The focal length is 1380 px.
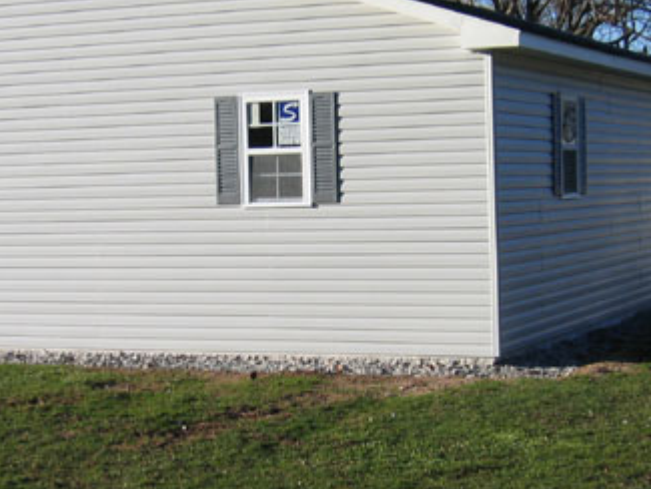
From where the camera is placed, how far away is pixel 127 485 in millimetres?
8497

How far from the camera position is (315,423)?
1018 cm

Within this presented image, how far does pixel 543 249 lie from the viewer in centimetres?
1366

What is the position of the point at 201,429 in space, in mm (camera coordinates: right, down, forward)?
(-914, 1364, 10114)

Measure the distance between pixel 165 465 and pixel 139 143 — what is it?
215 inches

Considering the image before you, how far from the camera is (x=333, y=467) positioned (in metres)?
8.82

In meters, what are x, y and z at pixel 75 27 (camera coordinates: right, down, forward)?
(-2.54, -2.20, 14.00)

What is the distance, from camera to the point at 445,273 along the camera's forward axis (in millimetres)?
12681

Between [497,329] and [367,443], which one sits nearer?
[367,443]

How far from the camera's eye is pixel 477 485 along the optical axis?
27.0ft

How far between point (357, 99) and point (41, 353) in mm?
4284

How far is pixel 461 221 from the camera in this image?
12596 mm

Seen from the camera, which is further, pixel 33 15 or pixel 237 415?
pixel 33 15

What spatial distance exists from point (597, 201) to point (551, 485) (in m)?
7.65

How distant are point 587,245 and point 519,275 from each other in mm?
2344

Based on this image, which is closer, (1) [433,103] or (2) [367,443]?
(2) [367,443]

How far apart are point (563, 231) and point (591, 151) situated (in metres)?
1.37

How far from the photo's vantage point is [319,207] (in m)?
13.1

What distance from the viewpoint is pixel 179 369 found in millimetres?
13083

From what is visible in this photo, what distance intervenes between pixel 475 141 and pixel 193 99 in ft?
9.43

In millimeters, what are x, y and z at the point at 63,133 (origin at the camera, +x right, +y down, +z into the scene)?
(-2687, -1138, 14096)
